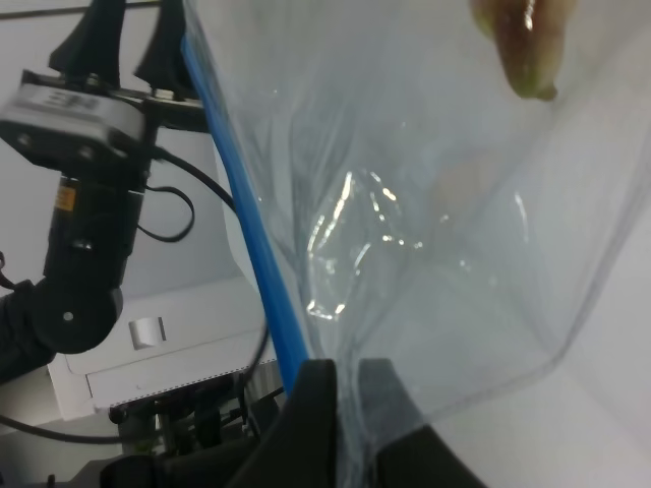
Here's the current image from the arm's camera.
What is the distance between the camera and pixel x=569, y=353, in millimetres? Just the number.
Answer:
238
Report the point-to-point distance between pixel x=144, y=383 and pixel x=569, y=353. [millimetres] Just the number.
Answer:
1194
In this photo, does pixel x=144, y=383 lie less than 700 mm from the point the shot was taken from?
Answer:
No.
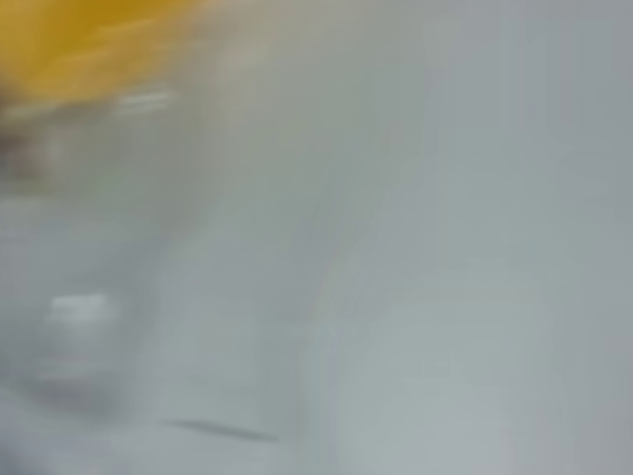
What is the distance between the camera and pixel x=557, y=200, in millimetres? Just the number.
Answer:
265
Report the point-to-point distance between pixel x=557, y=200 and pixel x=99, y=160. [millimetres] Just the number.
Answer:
146
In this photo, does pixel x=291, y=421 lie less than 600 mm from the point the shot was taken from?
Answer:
Yes.
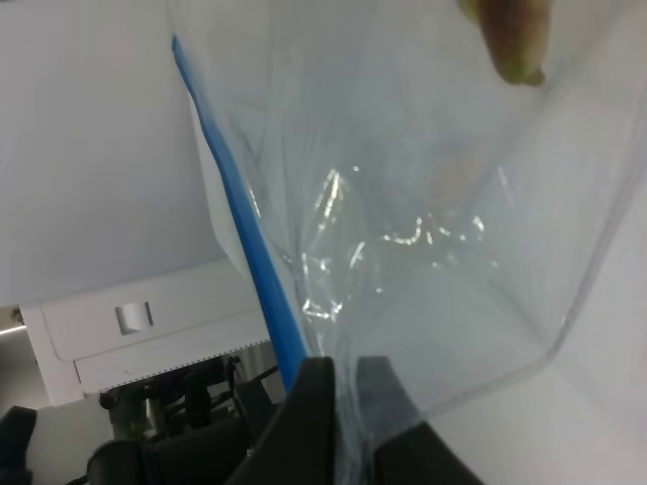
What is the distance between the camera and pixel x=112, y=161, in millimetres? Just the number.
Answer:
783
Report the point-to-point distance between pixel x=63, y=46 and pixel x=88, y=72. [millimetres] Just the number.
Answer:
37
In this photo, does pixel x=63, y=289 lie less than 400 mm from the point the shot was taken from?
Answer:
No.
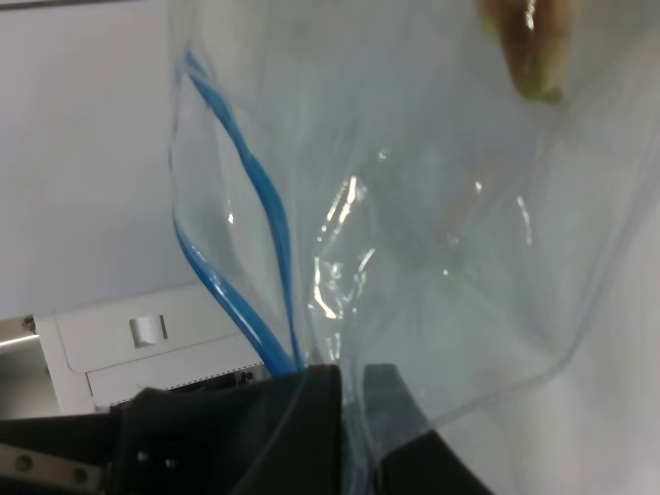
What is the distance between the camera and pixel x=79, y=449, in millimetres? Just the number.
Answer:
106
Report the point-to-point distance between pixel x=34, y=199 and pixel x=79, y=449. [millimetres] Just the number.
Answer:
751
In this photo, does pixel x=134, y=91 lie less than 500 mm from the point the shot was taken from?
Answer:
No.
